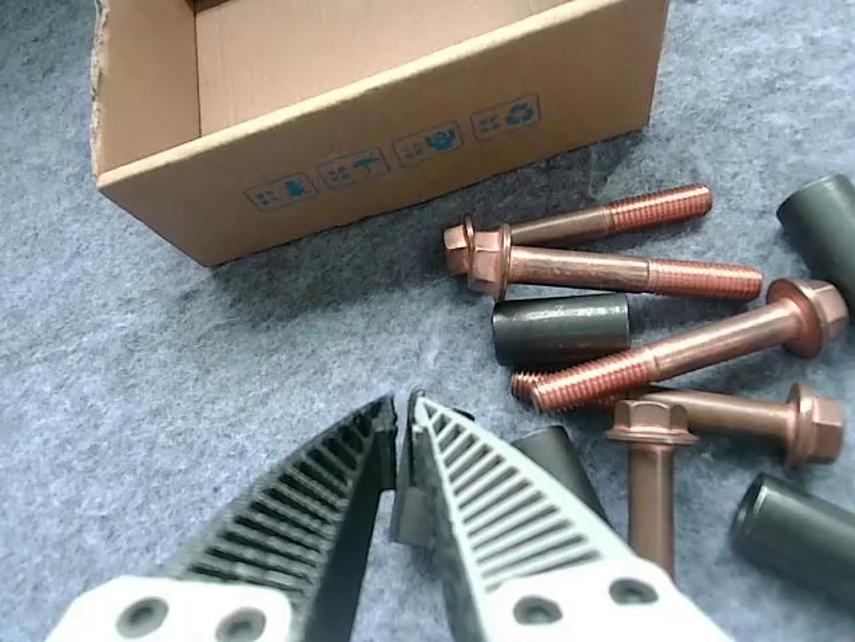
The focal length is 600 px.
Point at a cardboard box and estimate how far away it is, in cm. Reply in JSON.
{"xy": [259, 123], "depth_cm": 15.2}
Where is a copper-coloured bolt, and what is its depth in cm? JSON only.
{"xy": [806, 314], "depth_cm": 13.8}
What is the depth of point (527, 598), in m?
0.075
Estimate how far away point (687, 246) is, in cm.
16.7
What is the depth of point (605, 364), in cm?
14.5
